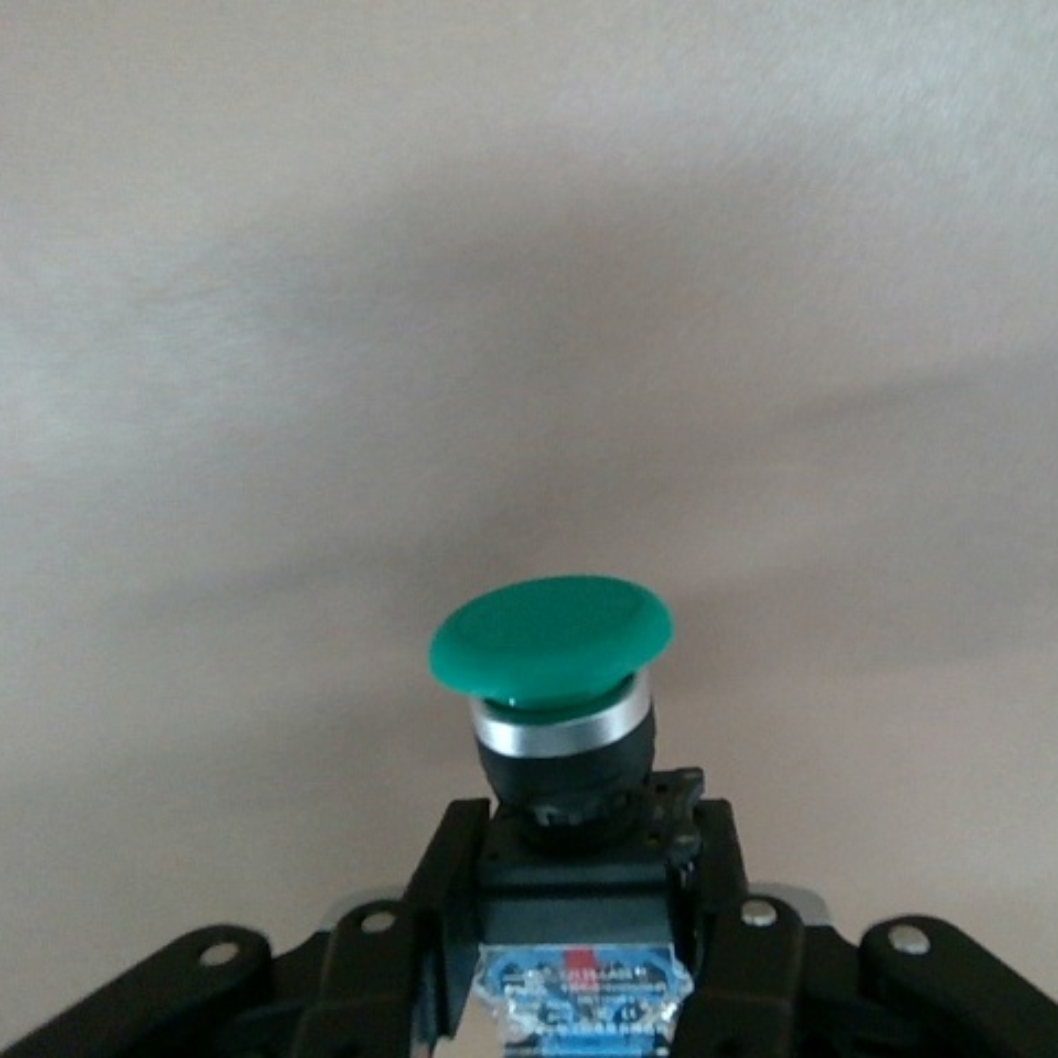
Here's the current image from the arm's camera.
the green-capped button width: 37 mm
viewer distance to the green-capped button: 133 mm
